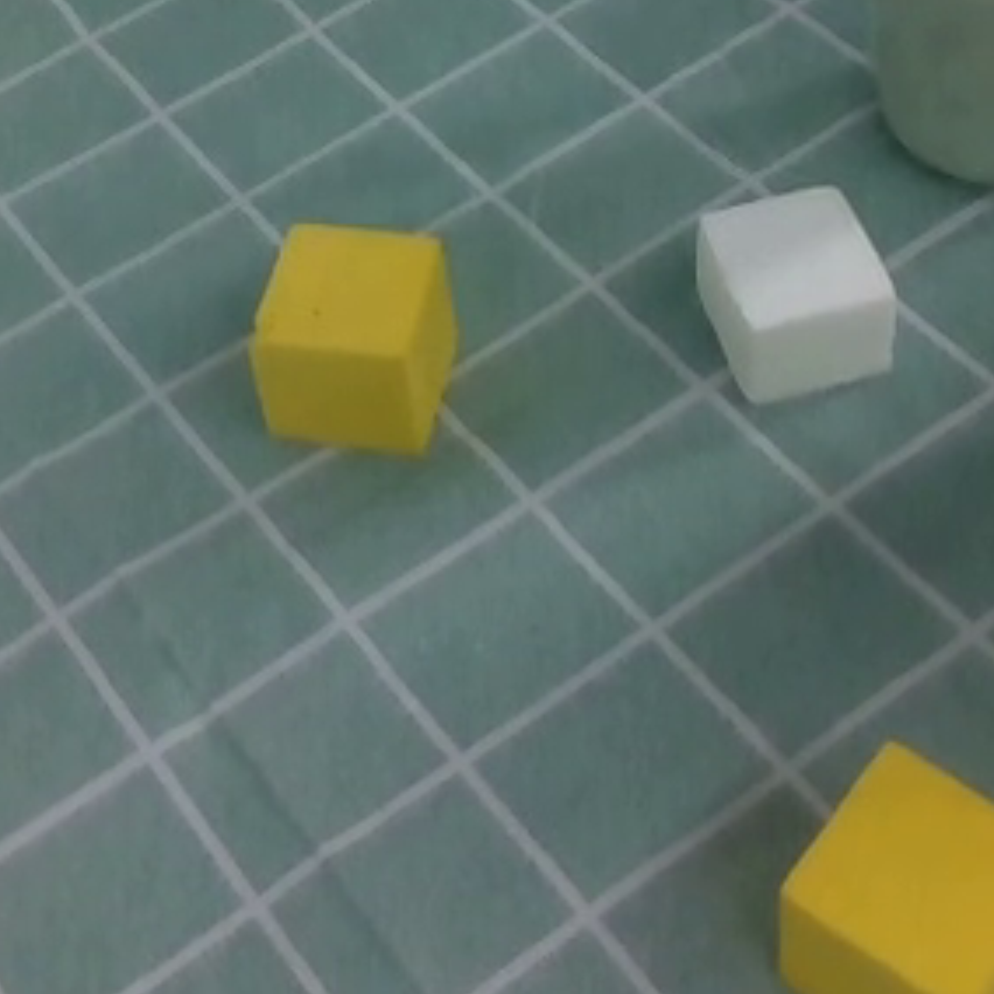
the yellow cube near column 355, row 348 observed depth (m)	0.456
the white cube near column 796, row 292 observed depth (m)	0.455
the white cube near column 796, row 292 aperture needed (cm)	3.8
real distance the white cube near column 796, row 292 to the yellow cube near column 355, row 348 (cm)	9.5
